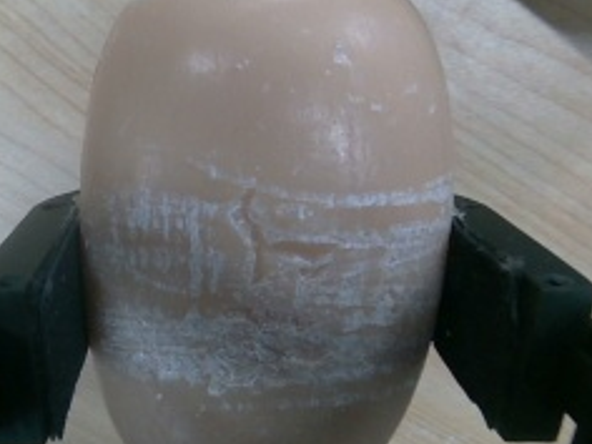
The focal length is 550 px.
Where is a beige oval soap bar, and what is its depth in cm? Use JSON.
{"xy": [267, 156], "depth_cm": 6.9}
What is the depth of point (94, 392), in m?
0.154
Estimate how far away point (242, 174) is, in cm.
6.9
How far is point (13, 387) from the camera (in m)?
0.070
